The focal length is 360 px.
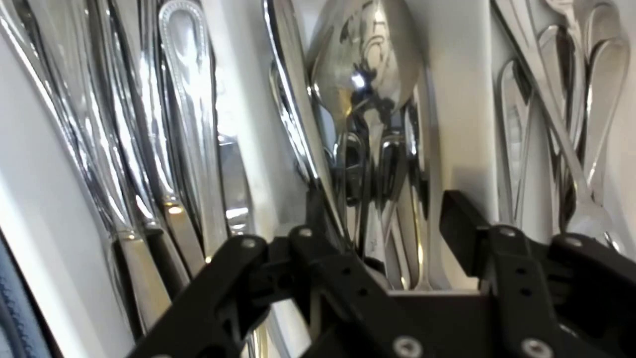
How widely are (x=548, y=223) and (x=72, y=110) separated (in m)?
0.236

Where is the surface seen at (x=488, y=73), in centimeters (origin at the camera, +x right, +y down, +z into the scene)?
(6.3, -4.0, 13.7)

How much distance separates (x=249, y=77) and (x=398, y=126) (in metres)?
0.075

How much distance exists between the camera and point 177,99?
16.2 cm

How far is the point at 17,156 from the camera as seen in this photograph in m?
0.141

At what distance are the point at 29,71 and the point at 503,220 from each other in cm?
22.6

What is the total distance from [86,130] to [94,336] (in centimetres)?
9.3

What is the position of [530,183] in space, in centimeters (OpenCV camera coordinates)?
(10.9, 0.2, 18.8)

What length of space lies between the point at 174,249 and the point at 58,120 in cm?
7.6

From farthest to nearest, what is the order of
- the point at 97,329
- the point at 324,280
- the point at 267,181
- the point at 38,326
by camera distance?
1. the point at 38,326
2. the point at 97,329
3. the point at 267,181
4. the point at 324,280

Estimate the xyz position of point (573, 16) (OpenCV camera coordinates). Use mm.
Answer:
(117, -75, 168)

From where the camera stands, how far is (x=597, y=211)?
18.6 cm

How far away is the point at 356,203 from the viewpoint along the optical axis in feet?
0.605

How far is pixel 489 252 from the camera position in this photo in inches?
4.66

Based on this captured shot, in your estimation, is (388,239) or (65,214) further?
(388,239)

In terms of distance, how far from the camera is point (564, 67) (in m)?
0.173

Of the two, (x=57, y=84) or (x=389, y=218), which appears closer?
(x=57, y=84)

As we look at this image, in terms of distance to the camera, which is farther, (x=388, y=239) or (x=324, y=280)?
(x=388, y=239)

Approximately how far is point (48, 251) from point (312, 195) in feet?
0.360

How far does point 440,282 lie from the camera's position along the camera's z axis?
20.1 centimetres

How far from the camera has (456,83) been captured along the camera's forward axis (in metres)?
0.152

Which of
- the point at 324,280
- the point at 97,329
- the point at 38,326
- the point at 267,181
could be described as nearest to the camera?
the point at 324,280

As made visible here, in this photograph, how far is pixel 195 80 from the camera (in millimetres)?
161
